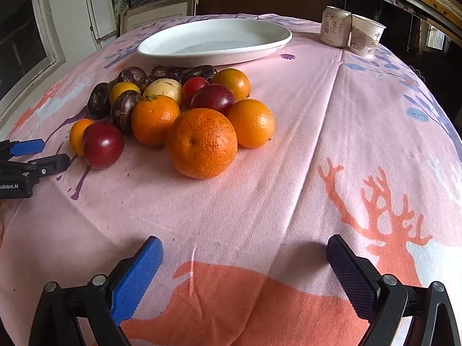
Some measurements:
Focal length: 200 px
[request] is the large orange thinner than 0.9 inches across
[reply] Nope
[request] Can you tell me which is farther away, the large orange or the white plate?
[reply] The white plate
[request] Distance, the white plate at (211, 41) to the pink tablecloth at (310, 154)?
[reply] 12.1 inches
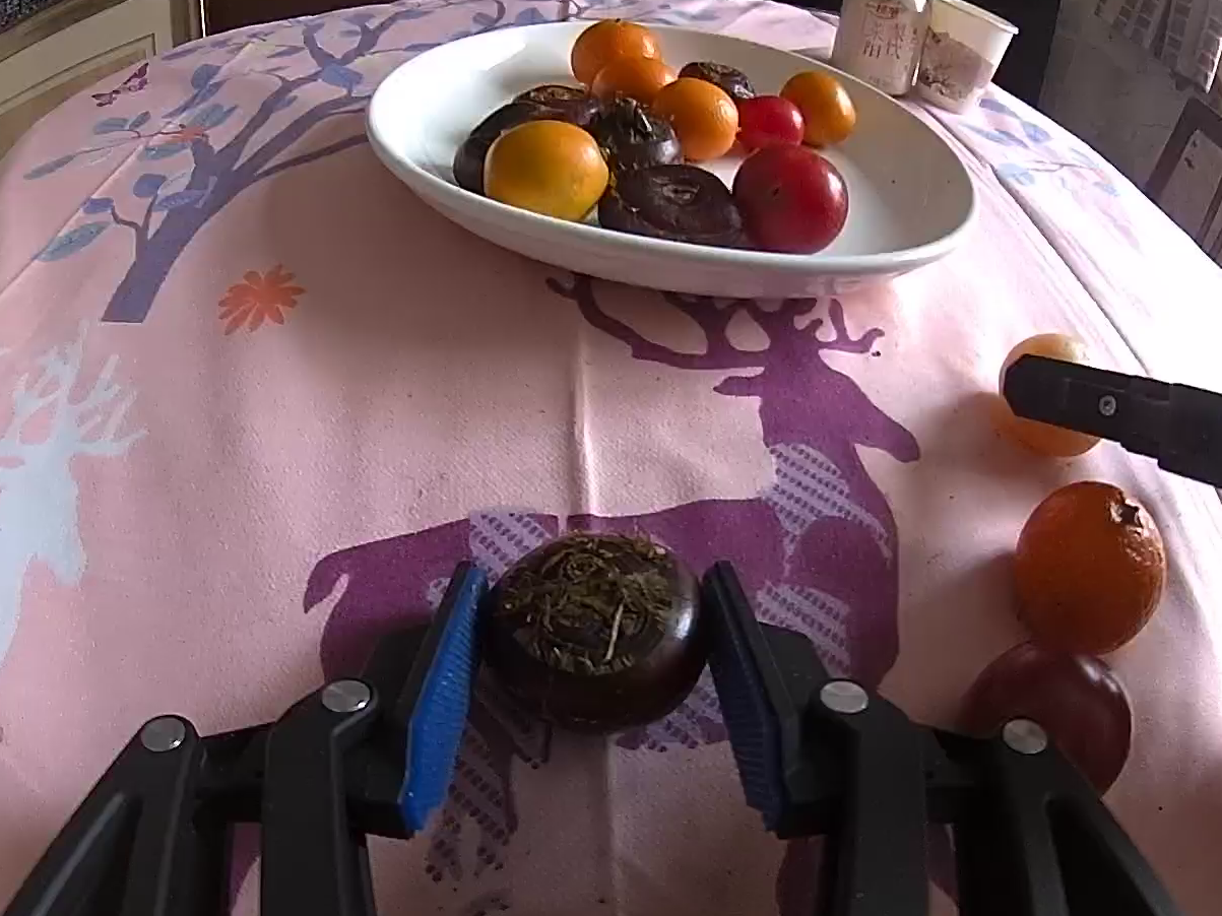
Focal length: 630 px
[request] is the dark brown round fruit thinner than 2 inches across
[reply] Yep
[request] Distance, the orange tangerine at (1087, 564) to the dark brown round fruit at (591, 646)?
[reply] 4.4 inches
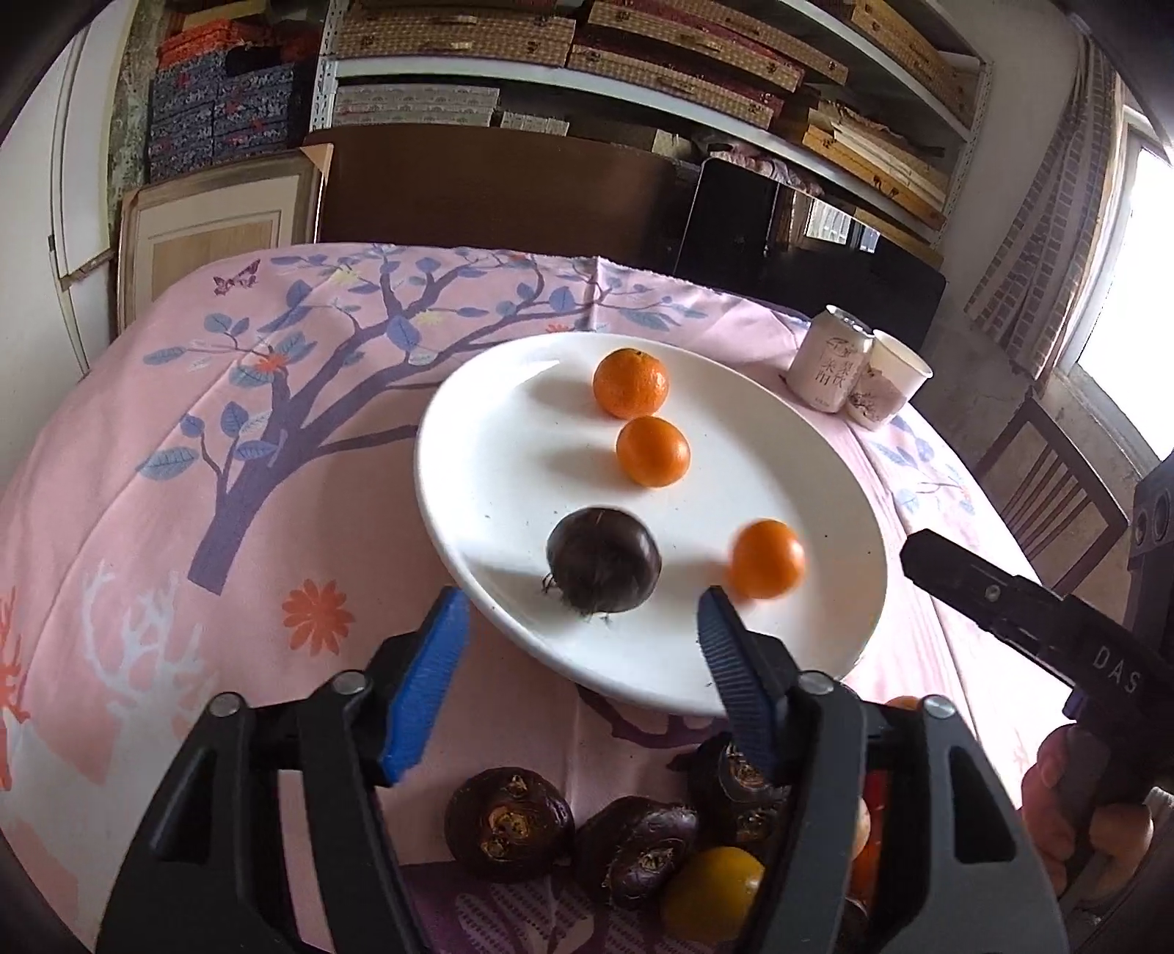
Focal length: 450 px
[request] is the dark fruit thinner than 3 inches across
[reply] Yep
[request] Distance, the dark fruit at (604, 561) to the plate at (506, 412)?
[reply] 4.8 inches
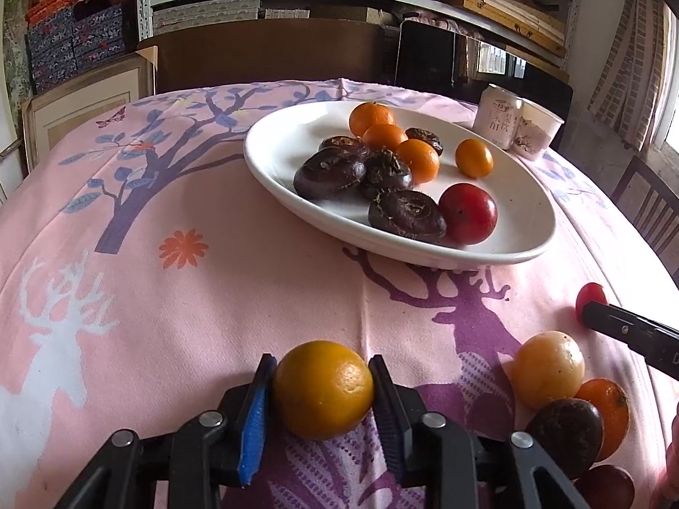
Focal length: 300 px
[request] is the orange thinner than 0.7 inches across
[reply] Nope
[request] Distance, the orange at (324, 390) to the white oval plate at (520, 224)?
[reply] 8.4 inches
